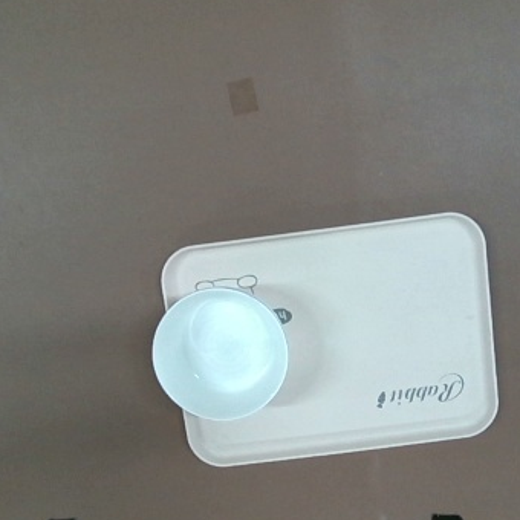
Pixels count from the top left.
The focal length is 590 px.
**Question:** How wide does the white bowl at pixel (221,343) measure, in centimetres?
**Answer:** around 12.0 centimetres

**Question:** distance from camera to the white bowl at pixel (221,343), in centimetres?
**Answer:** around 55.9 centimetres

